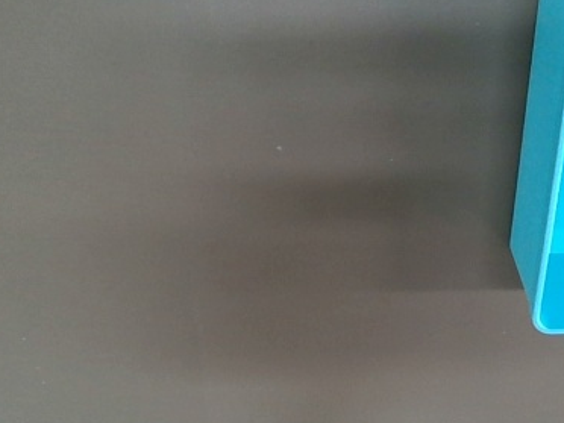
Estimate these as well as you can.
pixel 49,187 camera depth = 484 mm
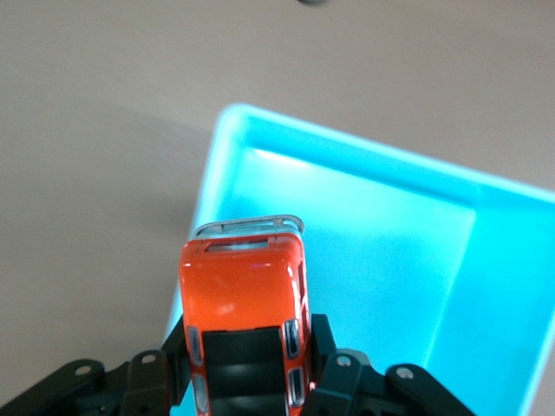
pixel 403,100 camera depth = 297 mm
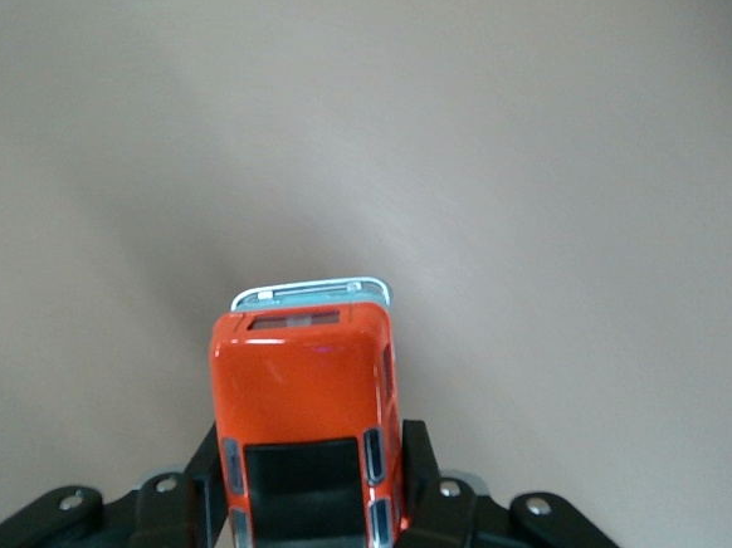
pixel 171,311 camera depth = 261 mm
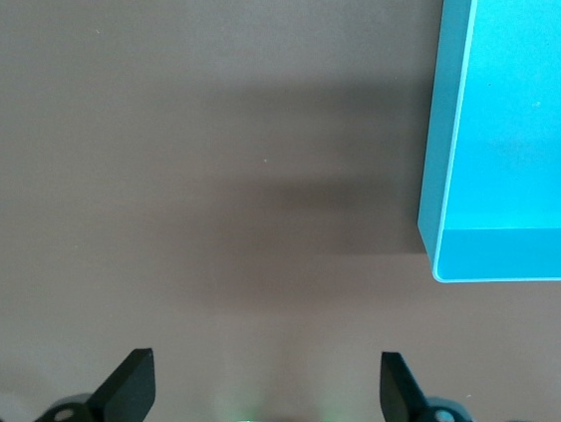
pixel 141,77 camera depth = 421 mm
